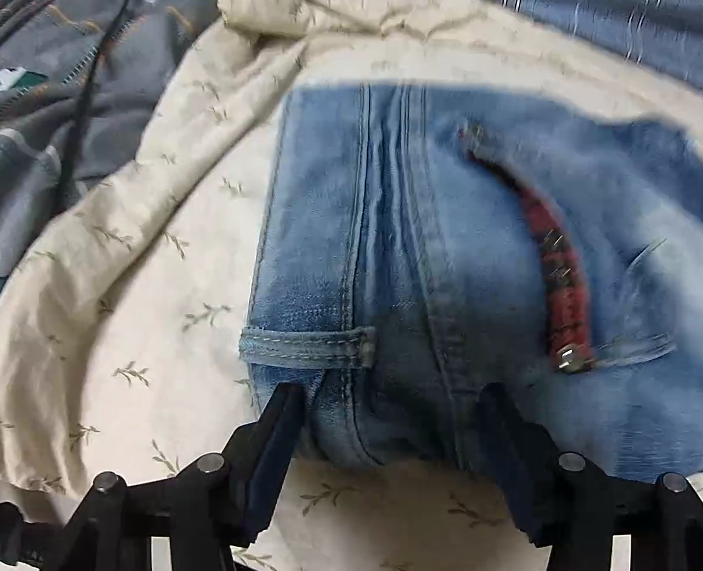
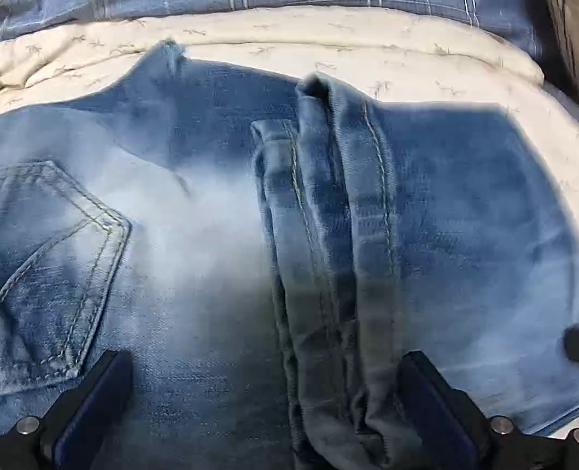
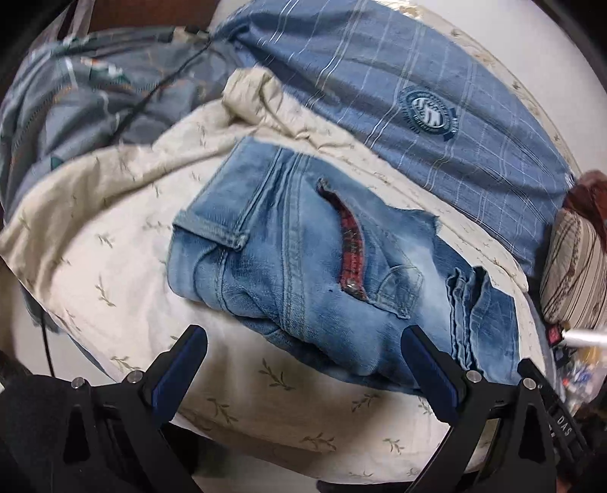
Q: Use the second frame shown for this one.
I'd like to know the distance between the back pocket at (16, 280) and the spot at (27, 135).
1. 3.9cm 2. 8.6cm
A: 2.
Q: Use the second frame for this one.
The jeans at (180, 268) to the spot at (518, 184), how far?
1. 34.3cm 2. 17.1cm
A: 2.
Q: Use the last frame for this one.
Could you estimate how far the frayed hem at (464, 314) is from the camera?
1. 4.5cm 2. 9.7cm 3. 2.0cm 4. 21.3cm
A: 4.
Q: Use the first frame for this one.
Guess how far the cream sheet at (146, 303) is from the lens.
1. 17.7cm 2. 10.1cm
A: 1.
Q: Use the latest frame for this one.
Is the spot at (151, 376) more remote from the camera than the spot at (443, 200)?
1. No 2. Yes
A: 1.
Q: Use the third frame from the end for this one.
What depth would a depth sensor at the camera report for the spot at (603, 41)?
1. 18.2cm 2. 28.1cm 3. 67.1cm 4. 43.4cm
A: 2.
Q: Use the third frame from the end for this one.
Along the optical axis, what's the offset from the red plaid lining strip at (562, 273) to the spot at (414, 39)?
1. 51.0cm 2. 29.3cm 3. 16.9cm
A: 3.
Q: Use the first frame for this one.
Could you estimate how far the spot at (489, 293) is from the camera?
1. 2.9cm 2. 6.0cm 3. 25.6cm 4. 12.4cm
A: 4.
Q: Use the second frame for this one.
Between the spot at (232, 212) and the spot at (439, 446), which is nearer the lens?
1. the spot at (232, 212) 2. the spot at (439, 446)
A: 2.
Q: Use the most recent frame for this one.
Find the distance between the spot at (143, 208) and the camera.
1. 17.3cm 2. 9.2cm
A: 1.
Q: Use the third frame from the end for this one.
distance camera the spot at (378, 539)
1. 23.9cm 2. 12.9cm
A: 2.
